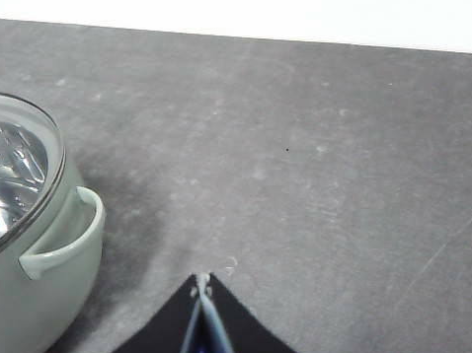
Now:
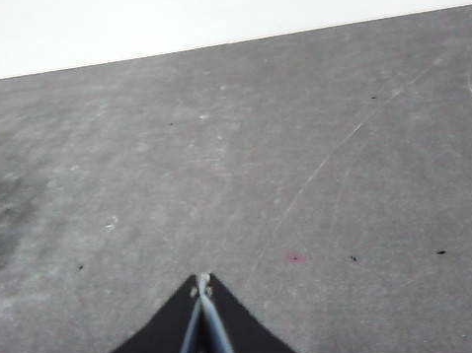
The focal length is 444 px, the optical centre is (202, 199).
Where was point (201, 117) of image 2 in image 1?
[319, 150]
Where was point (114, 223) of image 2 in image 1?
[233, 266]
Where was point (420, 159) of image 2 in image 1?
out of view
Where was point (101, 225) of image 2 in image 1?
[222, 264]
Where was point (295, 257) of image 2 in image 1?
out of view
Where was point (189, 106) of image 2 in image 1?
[306, 130]
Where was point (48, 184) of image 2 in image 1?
[171, 197]
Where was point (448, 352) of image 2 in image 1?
out of view
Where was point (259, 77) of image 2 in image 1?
[381, 108]
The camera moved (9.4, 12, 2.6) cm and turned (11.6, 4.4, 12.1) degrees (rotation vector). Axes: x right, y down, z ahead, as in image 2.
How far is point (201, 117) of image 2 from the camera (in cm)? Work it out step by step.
Same point in image 1: (319, 150)
Lens distortion: small
Corrected for the turn = (319, 150) rotated by (-11.6, -4.4, -12.1) degrees = (280, 220)
Disparity in y = 220 − 117 = 103 px
Pixels from centre = 220 − 199 = 21 px
Depth = (focal length × move down − pixels from centre × move ahead) / disparity = (444 × 12 − 21 × 2.6) / 103 = (5328 − 54.6) / 103 = 5273.4 / 103 = 51.2 cm
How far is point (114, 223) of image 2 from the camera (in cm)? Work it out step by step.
Same point in image 1: (233, 266)
Lens distortion: small
Corrected for the turn = (233, 266) rotated by (-11.6, -4.4, -12.1) degrees = (223, 356)
Disparity in y = 356 − 223 = 133 px
Pixels from centre = 356 − 199 = 157 px
Depth = (focal length × move down − pixels from centre × move ahead) / disparity = (444 × 12 − 157 × 2.6) / 133 = (5328 − 408.2) / 133 = 4919.8 / 133 = 37.0 cm
